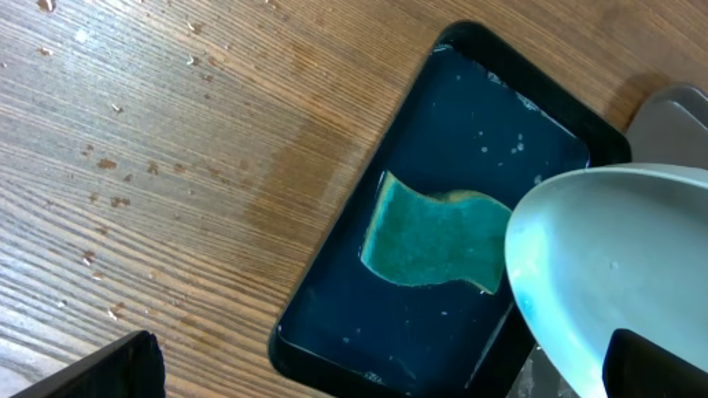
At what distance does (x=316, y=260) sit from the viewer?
327 mm

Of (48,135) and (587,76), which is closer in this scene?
(48,135)

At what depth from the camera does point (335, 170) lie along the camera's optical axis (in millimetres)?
325

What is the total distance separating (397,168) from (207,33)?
0.517 ft

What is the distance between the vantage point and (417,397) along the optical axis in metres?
0.359

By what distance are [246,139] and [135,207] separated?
0.085 metres

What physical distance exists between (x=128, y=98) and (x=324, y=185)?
0.454 ft

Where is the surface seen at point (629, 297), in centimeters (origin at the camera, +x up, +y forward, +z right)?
(-4.5, 19.7, 12.7)

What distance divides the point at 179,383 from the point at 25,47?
0.782 ft

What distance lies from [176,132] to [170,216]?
2.21 inches

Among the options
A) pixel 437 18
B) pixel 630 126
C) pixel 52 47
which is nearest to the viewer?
pixel 52 47

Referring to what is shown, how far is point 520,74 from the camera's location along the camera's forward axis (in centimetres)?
32.2

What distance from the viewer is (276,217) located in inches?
12.64

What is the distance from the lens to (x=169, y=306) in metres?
0.315

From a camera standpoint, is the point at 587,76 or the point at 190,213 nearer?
the point at 190,213

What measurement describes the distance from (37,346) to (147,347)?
273 millimetres

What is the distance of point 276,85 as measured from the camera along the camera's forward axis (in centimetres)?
31.0

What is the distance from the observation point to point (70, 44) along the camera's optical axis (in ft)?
0.929

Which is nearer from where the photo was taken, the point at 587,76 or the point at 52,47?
the point at 52,47

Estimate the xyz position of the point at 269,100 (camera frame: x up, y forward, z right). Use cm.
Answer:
(6.7, 31.0, -5.7)

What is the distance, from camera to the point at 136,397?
9.1 centimetres

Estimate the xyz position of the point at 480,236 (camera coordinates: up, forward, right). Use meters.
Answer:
(-0.027, 0.317, 0.092)

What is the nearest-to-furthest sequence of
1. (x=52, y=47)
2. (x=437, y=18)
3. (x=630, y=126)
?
(x=52, y=47), (x=437, y=18), (x=630, y=126)
